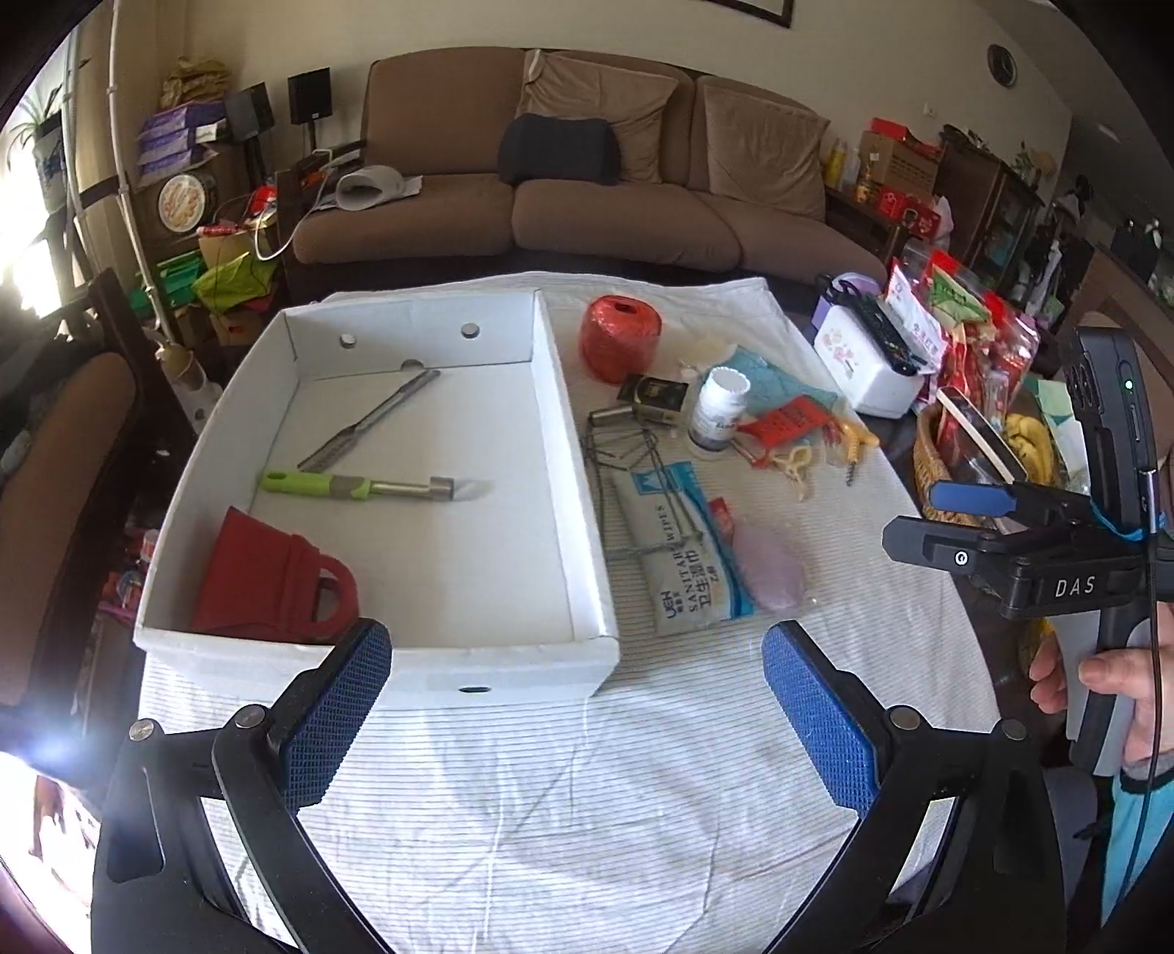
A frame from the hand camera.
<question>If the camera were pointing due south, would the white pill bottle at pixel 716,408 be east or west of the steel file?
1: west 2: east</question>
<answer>1</answer>
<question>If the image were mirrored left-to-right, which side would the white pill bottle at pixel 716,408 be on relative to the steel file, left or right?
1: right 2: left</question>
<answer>2</answer>
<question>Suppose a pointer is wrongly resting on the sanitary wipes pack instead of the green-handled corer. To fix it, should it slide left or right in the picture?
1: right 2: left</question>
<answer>2</answer>
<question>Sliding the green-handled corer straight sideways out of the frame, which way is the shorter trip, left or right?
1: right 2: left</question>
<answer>2</answer>
